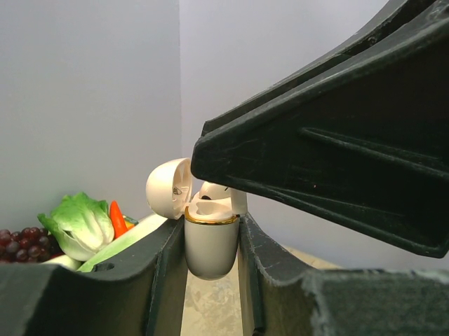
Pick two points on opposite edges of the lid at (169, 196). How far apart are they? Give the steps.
Real size ≈ 2.3 cm
Edge pixels: (169, 162), (169, 218)
Size in the image = 218 − 162 = 56 px
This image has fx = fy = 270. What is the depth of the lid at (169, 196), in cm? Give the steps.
Depth = focal length × real size / size in the image = 270 × 2.3 / 56 = 11.1 cm
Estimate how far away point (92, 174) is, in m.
0.671
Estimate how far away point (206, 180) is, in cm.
9.2
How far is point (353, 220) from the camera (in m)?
0.085
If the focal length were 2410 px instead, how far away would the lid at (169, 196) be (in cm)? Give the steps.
Depth = focal length × real size / size in the image = 2410 × 2.3 / 56 = 99.0 cm
